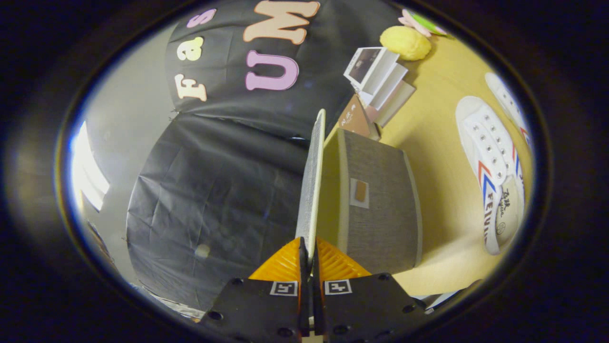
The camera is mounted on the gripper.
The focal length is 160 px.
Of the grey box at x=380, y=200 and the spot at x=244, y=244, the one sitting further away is the spot at x=244, y=244.
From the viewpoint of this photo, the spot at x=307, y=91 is seventy-seven centimetres away.
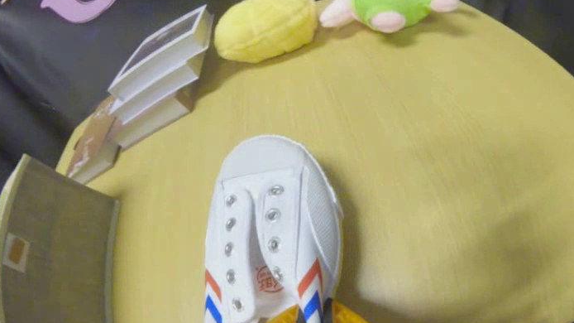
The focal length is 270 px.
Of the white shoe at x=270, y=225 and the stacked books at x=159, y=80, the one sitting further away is the stacked books.
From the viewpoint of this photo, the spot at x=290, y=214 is fifteen centimetres away.
